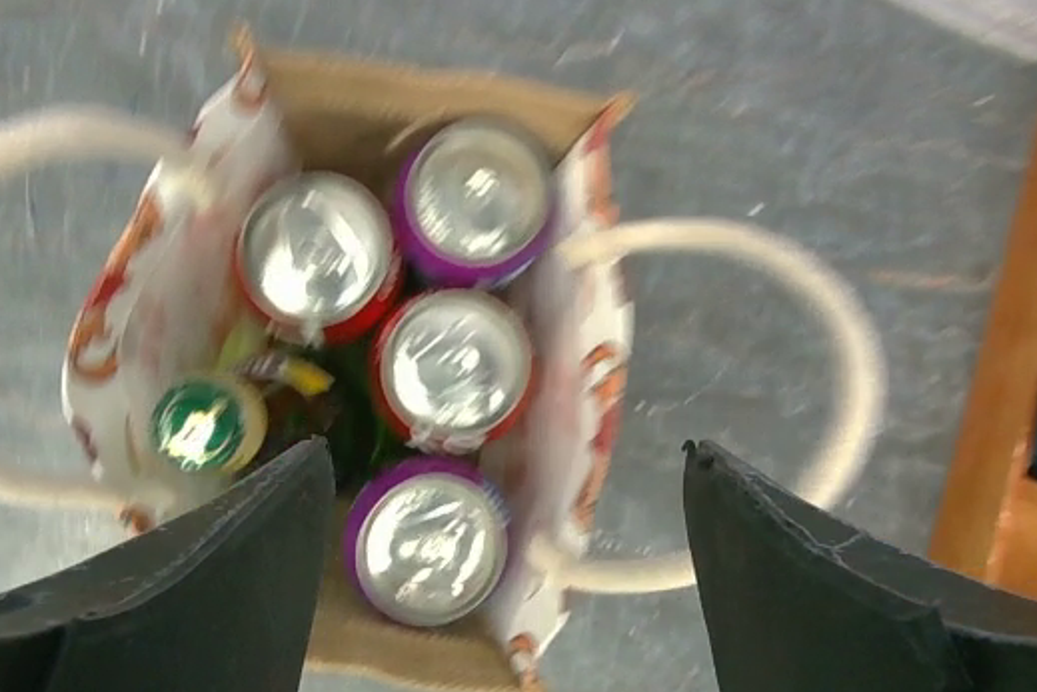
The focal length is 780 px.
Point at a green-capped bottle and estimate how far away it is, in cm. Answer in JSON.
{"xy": [206, 423], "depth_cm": 20.4}
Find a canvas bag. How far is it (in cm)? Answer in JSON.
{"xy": [416, 97], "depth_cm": 27.4}
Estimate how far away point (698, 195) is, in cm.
43.8
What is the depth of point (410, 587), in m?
0.29
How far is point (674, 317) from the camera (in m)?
0.43
